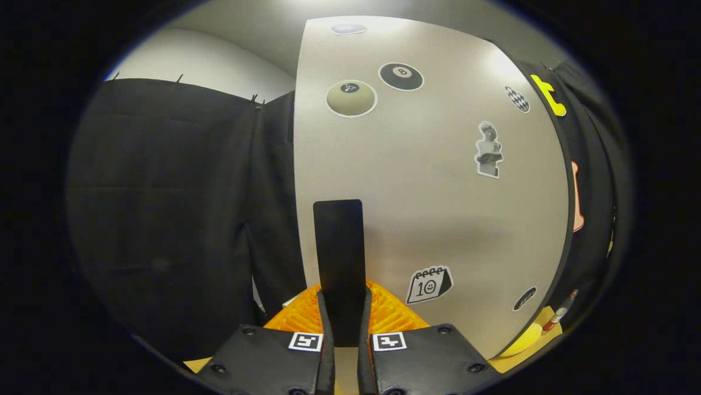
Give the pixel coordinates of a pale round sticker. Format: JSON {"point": [351, 98]}
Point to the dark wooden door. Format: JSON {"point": null}
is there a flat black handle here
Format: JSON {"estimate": true}
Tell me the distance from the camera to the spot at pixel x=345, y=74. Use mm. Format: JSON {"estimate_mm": 158}
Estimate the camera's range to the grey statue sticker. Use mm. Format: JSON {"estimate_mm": 144}
